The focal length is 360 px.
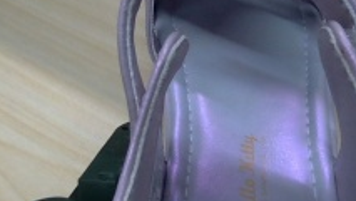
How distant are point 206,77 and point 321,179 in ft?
0.162

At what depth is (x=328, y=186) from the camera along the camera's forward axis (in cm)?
8.9

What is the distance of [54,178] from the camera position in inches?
5.76

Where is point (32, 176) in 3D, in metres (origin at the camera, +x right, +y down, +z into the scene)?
(-0.056, 0.030, 0.148)

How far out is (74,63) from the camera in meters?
0.188

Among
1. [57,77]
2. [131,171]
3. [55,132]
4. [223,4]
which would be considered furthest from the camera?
[57,77]

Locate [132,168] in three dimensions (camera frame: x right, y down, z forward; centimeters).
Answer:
(-0.9, 1.4, 7.4)

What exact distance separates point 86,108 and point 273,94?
91 millimetres

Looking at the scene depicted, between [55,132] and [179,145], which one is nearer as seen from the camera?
[179,145]

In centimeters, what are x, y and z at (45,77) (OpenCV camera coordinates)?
(-6.2, -1.0, 18.2)

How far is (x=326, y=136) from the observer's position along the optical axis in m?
0.098

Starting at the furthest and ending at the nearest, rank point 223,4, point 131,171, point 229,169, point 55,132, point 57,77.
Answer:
point 57,77
point 55,132
point 223,4
point 229,169
point 131,171

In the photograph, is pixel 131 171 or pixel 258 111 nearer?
pixel 131 171

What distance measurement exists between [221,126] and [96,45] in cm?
11.0

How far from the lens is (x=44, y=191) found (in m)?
0.143

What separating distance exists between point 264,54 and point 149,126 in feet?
0.181

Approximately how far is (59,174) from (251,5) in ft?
0.319

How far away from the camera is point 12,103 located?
17.4 centimetres

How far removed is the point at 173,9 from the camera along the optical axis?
127 millimetres

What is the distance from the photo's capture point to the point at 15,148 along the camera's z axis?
0.517 ft

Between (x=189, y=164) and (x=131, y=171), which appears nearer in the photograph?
(x=131, y=171)

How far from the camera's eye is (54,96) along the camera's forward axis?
174 millimetres
